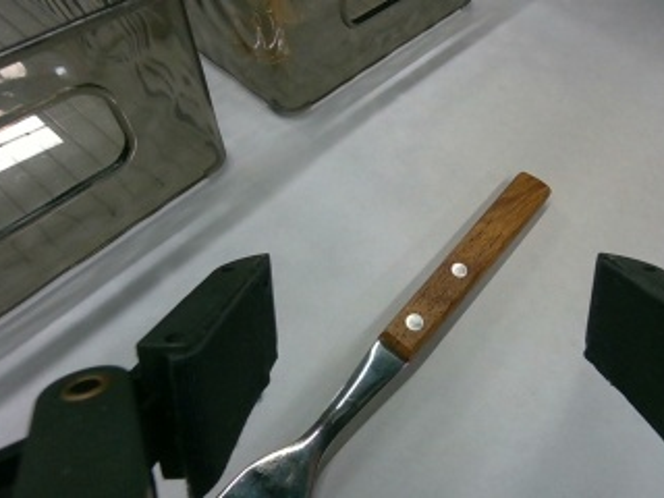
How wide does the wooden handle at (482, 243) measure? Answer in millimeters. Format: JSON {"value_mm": 14}
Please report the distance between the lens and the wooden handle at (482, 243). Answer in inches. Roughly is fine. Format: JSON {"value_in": 7}
